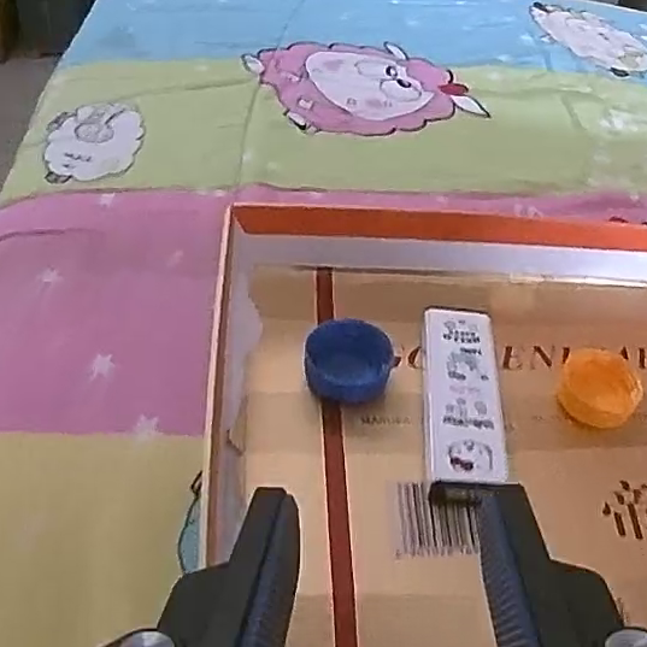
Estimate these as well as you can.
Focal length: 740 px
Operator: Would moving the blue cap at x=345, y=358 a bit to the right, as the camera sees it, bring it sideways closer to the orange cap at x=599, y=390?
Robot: yes
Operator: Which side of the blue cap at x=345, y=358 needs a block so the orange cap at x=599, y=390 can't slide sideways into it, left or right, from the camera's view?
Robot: right
